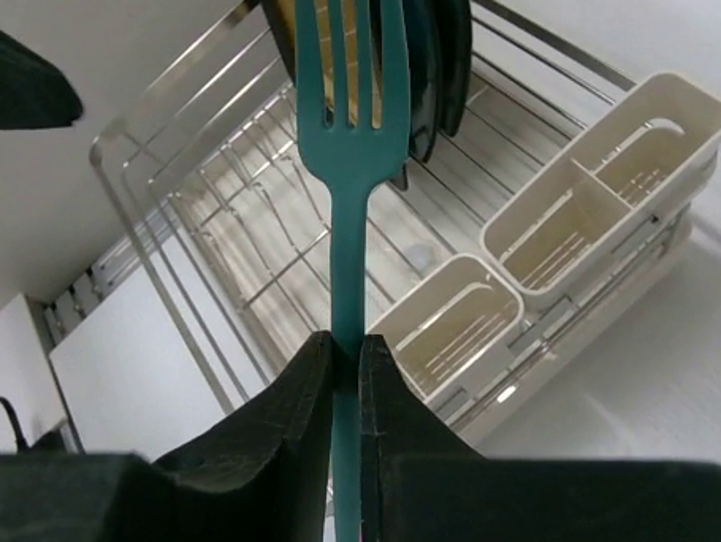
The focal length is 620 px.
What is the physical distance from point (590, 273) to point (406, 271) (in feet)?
0.711

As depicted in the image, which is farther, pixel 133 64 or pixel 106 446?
pixel 133 64

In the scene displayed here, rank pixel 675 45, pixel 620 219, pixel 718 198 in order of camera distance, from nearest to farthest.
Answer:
pixel 620 219 < pixel 718 198 < pixel 675 45

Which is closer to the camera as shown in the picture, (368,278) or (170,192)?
(368,278)

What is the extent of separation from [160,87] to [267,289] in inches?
7.92

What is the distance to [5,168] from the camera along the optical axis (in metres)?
0.626

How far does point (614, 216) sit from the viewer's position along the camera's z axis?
306mm

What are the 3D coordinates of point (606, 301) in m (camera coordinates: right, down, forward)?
(0.155, 0.020, 0.389)

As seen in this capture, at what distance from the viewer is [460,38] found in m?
0.399

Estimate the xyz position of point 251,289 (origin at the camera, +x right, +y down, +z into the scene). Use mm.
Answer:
(-98, 16, 561)

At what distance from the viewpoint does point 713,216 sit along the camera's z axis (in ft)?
1.423

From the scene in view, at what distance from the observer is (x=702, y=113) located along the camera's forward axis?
292 millimetres

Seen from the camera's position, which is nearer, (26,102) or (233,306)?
(26,102)

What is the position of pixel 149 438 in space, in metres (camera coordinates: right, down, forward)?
(-0.192, 0.152, 0.569)

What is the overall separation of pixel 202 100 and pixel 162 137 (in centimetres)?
5.1

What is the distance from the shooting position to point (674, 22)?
0.512 m

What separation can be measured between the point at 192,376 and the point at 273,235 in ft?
0.494

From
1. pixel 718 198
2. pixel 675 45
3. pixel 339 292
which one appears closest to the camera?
pixel 339 292

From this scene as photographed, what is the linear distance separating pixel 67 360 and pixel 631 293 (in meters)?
0.554

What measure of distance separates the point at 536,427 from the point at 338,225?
13.55 inches

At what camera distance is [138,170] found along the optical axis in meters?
0.597

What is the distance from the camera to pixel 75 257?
73.3cm

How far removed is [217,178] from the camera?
0.613 metres
